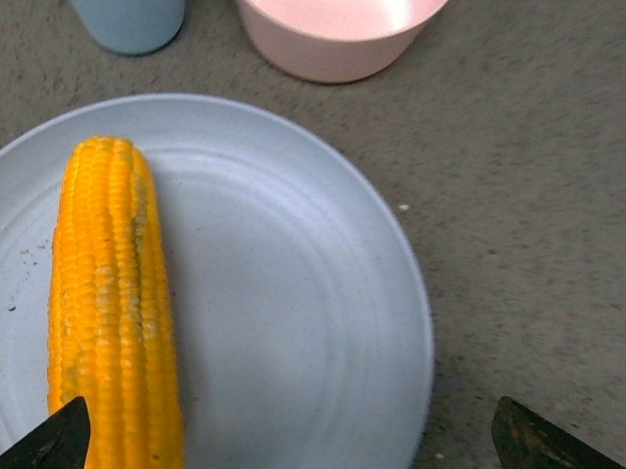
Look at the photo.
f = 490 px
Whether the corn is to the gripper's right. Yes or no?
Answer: no
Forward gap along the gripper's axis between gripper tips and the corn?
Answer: 7.3cm
